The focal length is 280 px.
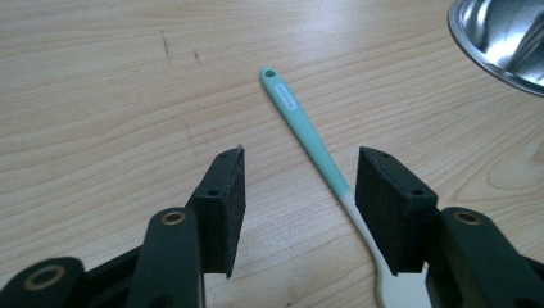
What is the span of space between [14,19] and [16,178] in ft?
0.51

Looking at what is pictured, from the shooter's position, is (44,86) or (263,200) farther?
(44,86)

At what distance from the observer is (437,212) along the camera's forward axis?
2.83 inches

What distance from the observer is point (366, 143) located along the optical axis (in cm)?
18.5

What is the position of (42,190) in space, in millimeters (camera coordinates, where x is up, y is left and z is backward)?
(-21, 132, -159)

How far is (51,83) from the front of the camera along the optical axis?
7.76 inches

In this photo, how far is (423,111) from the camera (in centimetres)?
20.0

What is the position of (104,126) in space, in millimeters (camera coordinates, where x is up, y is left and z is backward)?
(18, 110, -181)

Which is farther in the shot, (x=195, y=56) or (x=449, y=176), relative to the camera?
(x=195, y=56)

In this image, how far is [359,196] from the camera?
0.358ft

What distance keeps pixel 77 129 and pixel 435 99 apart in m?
0.25

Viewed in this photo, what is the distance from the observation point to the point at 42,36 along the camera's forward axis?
0.722 feet

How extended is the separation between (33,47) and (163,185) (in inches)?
6.47

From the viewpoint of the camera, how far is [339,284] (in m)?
0.14

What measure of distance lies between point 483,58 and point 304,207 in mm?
201

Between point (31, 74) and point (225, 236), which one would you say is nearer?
point (225, 236)

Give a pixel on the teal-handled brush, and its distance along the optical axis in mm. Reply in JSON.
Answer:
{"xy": [308, 138], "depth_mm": 176}

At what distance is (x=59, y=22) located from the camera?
229mm
